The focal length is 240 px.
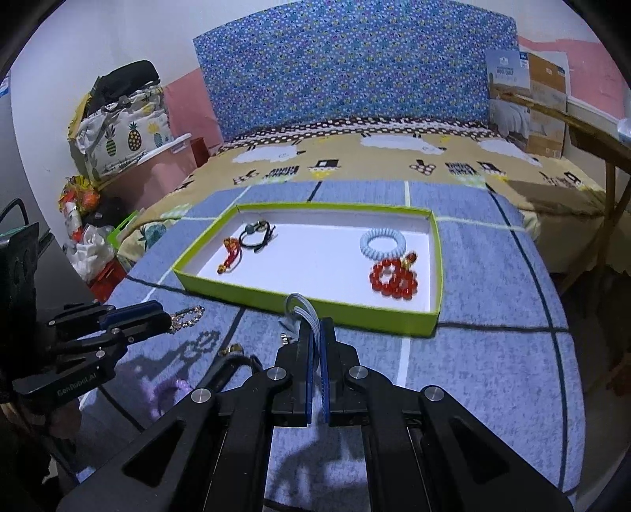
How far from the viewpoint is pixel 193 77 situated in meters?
1.059

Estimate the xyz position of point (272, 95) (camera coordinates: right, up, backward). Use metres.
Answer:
(-0.240, 0.980, -1.145)

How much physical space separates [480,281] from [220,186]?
2.426 feet

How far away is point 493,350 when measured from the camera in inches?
5.87

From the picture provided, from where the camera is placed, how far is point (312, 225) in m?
0.323

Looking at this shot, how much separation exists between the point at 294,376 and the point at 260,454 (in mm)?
36

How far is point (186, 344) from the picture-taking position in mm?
207

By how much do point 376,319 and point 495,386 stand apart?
114 millimetres

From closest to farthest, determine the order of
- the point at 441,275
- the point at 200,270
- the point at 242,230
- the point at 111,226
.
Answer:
the point at 441,275 < the point at 200,270 < the point at 242,230 < the point at 111,226

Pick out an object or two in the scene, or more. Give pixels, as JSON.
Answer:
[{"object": "light blue cord bracelet", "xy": [301, 307]}]

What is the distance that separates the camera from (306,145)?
94.1 centimetres

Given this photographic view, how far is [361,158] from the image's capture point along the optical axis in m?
0.720

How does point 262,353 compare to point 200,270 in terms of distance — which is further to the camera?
point 200,270

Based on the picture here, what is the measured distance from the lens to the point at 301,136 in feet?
3.542

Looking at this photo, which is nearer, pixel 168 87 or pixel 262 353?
pixel 262 353

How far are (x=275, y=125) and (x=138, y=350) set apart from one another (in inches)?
55.90

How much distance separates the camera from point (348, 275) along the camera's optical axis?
0.795 feet

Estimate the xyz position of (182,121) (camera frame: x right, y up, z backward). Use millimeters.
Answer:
(-884, 967, -1255)
